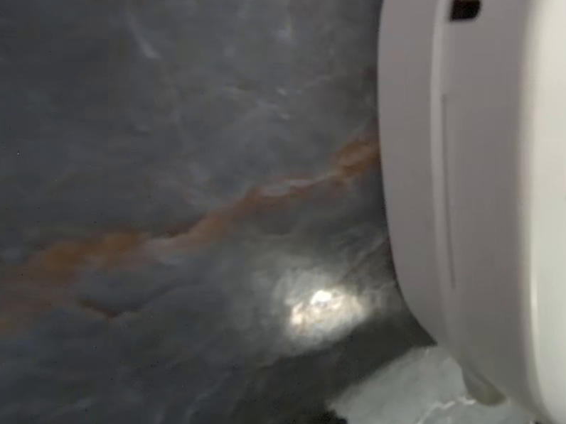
What distance is the surface at (110, 204) from the camera at?
A) 15.3 centimeters B) 7.8 centimeters C) 4.0 centimeters
B
How much distance separates the camera from the surface at (237, 72)?
A) 14.3 centimeters B) 4.2 centimeters C) 7.8 centimeters D) 2.3 centimeters
C
At what distance from the camera does the surface at (313, 24) appear?
A) 3.1 centimeters B) 4.9 centimeters C) 7.9 centimeters D) 1.9 centimeters
C
Estimate depth: the surface at (348, 136).
A) 8.6 centimeters B) 2.4 centimeters C) 4.5 centimeters
A
